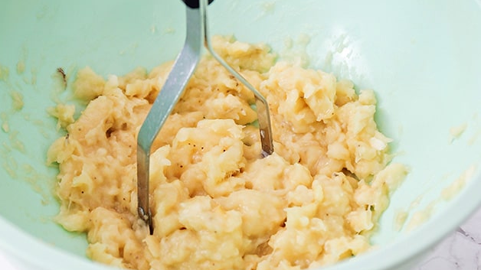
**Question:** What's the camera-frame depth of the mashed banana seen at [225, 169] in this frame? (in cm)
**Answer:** around 46.2 centimetres

